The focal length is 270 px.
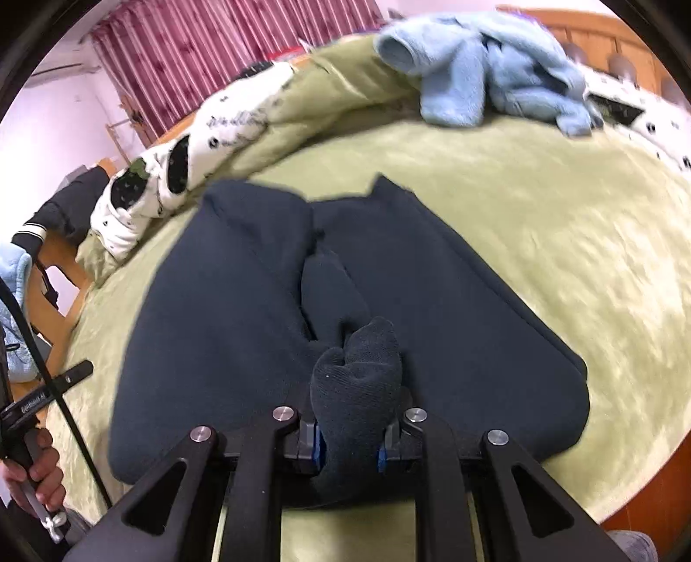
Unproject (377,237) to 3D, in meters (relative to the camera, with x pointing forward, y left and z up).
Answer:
(0.241, -0.029, 0.039)

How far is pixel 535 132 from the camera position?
0.34 metres

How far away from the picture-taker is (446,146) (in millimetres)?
377

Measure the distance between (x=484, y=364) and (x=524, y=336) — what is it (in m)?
0.04

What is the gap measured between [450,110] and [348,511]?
566 millimetres

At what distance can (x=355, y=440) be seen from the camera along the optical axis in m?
0.08

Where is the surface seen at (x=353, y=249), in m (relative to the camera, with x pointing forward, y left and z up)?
(0.239, -0.007, 0.028)

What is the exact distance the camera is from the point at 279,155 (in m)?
0.58

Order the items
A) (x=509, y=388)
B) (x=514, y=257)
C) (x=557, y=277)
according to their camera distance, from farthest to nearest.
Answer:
(x=514, y=257) > (x=557, y=277) > (x=509, y=388)

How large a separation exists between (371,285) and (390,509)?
0.518ft

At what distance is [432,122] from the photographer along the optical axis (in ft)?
1.52

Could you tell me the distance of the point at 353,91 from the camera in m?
0.48

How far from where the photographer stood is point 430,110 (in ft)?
1.42

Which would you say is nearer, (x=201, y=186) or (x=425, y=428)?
(x=425, y=428)

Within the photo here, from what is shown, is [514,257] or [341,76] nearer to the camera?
[514,257]

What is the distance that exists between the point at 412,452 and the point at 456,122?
508 mm

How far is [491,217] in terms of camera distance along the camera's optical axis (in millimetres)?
233

